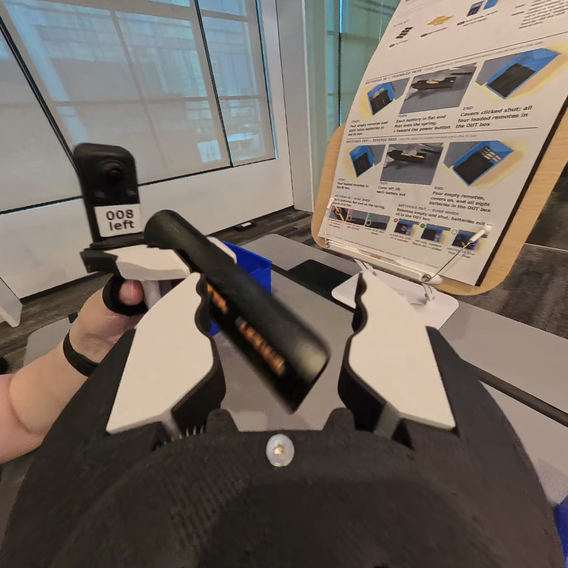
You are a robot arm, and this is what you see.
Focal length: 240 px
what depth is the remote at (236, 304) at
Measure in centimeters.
13.9 centimeters
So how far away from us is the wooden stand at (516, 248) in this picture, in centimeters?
28.9 centimeters
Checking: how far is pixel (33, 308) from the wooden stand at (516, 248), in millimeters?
3129 millimeters
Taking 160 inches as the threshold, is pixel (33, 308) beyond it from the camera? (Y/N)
N
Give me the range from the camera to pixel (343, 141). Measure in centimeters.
44.7 centimeters
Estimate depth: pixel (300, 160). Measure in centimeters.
336.3 centimeters
